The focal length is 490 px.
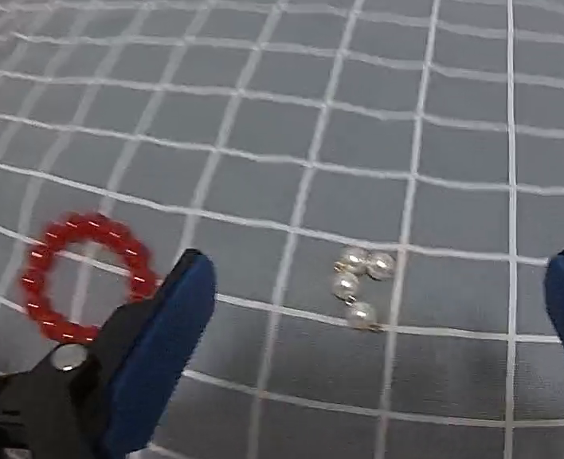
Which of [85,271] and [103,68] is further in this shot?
[103,68]

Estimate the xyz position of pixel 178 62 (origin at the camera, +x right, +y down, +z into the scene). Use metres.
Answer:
(-0.065, -0.097, 0.280)

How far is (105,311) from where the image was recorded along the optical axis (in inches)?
8.62

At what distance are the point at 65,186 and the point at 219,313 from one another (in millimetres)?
114

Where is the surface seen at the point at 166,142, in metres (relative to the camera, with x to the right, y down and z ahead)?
(-0.062, -0.044, 0.253)

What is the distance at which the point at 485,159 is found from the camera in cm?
22.3

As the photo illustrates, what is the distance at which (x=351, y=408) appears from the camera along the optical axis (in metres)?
0.185

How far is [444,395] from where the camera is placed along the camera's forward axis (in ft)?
0.588

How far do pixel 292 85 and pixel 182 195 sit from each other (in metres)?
0.085

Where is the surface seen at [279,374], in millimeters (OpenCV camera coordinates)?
(-3, 59, 195)

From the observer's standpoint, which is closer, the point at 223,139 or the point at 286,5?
the point at 223,139

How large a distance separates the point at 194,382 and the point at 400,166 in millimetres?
137

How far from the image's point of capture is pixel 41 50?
311 millimetres

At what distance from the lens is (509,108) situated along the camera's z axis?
0.234 meters

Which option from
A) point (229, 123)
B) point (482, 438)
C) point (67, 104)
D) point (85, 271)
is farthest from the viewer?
point (67, 104)

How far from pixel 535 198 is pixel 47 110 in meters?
0.285

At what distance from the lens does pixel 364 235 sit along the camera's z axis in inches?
8.46

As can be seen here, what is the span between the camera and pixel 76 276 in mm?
229

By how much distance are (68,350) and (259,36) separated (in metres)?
0.244

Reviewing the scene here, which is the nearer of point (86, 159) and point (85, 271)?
point (85, 271)

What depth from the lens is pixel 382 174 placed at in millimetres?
227

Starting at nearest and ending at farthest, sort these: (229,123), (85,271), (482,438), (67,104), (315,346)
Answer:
(482,438)
(315,346)
(85,271)
(229,123)
(67,104)
